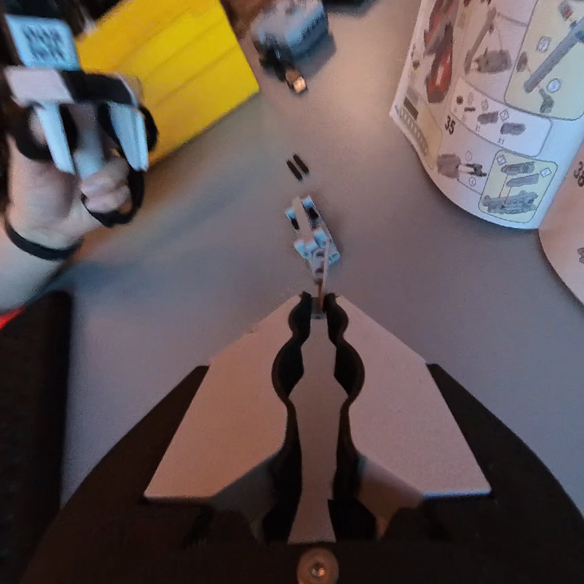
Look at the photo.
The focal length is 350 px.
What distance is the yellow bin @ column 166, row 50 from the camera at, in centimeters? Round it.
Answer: 41 centimeters.
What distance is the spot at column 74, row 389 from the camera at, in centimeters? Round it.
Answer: 33 centimeters.
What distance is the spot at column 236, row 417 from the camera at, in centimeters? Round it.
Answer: 8 centimeters.
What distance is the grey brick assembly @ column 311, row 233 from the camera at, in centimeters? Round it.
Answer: 25 centimeters.
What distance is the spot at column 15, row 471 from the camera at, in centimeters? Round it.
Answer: 28 centimeters.
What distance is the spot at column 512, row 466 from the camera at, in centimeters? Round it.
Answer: 6 centimeters.
